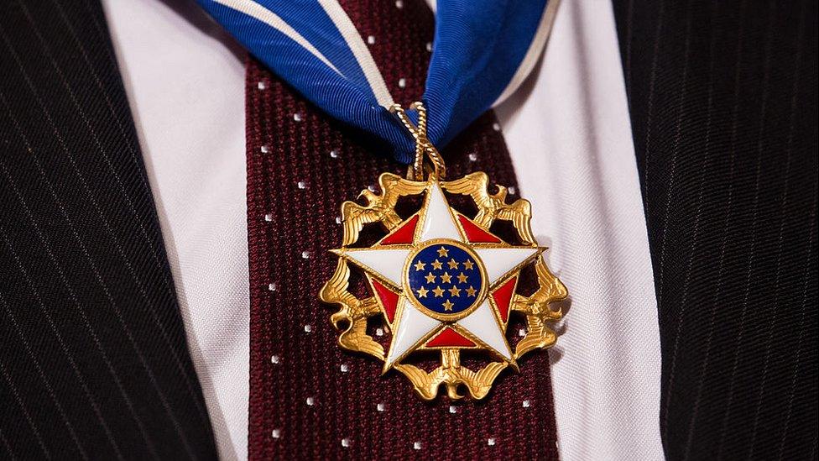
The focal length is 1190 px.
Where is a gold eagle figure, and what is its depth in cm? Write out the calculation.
Location: (351, 313)
Edge pixels: (336, 266), (382, 359)
Size in the image = √((382 − 336)² + (359 − 266)²) = 104 px
Real size ≈ 2.5 cm
Depth = focal length × real size ÷ size in the image = 1190 × 2.5 ÷ 104 = 28.6 cm
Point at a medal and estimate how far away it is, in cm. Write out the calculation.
Location: (440, 276)
Edge pixels: (394, 107), (490, 387)
Size in the image = √((490 − 394)² + (387 − 107)²) = 296 px
Real size ≈ 7.2 cm
Depth = focal length × real size ÷ size in the image = 1190 × 7.2 ÷ 296 = 28.9 cm
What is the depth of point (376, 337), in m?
0.29
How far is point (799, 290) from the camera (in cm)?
30.4
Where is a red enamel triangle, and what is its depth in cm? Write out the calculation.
Location: (450, 339)
Edge pixels: (428, 341), (474, 343)
Size in the image = √((474 − 428)² + (343 − 341)²) = 46 px
Real size ≈ 1.1 cm
Depth = focal length × real size ÷ size in the image = 1190 × 1.1 ÷ 46 = 28.5 cm
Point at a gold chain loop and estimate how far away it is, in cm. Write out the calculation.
Location: (420, 143)
Edge pixels: (409, 105), (438, 178)
Size in the image = √((438 − 409)² + (178 − 105)²) = 79 px
Real size ≈ 2.0 cm
Depth = focal length × real size ÷ size in the image = 1190 × 2.0 ÷ 79 = 30.1 cm
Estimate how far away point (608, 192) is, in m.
0.33
